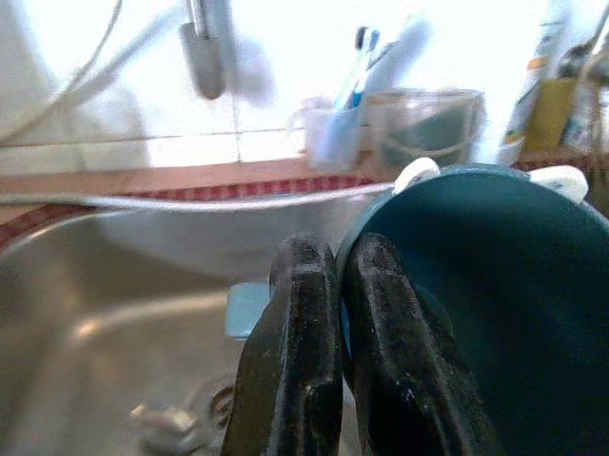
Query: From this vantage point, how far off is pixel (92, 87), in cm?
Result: 41.6
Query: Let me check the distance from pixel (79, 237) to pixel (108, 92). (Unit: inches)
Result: 6.4
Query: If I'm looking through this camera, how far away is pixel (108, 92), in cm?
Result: 42.2
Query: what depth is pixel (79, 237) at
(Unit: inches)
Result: 15.8
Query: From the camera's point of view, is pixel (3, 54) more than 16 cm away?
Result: yes
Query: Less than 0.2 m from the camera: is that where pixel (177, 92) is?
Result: no
